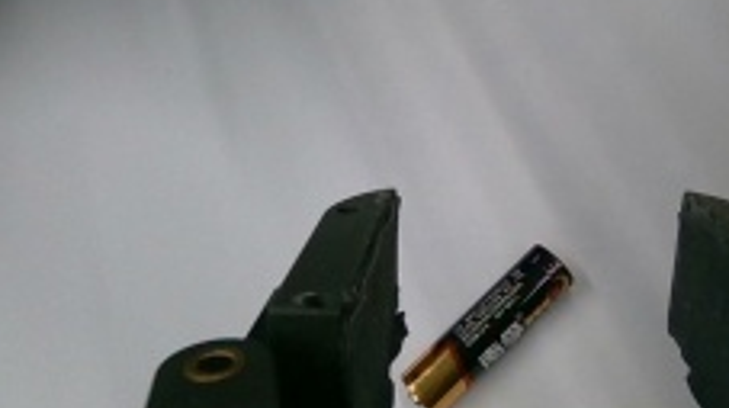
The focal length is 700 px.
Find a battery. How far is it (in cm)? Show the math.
Location: (499, 316)
Opposite edges: (415, 402), (558, 259)
Size in the image = sqrt((558 - 415)**2 + (402 - 259)**2) = 202 px
Actual size ~ 5.0 cm
Distance = focal length * actual size / size in the image = 700 * 5.0 / 202 = 17.3 cm
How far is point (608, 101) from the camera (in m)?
0.206
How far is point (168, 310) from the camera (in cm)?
20.9
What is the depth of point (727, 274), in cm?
8.4
